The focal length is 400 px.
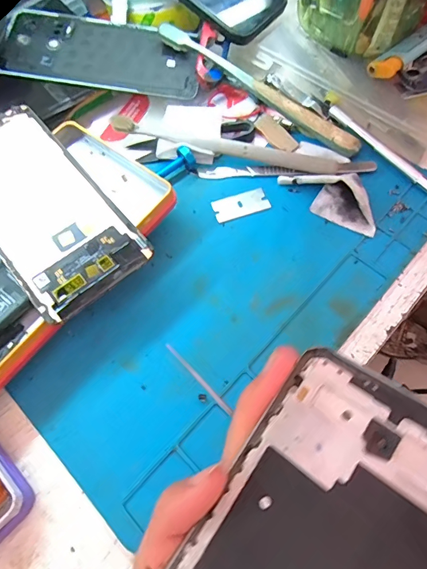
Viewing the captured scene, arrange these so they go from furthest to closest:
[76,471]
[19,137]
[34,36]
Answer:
[34,36] → [19,137] → [76,471]

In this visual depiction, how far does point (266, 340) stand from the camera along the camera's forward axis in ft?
0.78

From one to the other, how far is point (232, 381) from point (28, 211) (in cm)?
16.2

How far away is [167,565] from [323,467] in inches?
2.35

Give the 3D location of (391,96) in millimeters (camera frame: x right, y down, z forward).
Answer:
(132, -139, 283)

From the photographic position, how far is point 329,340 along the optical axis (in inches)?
9.24

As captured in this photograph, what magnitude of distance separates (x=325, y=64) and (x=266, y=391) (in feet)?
0.94

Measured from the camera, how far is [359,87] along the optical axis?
300 mm

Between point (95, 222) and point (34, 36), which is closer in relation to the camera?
point (95, 222)

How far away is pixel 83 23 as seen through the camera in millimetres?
327

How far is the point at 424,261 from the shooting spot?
0.25m

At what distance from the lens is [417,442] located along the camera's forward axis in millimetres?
118

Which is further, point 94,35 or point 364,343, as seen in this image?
point 94,35

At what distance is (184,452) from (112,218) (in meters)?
0.14

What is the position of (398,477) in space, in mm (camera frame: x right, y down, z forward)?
(54, 56, 116)

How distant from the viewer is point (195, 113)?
307mm

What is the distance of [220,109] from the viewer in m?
0.31

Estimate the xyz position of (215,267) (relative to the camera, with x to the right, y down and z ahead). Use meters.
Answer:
(0.001, -0.011, 0.262)

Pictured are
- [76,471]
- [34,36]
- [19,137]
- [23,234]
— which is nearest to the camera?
[76,471]

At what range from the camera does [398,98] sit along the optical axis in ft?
0.92

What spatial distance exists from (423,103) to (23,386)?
12.79 inches

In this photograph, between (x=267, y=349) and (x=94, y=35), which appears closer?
(x=267, y=349)

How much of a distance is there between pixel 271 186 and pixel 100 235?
125 millimetres
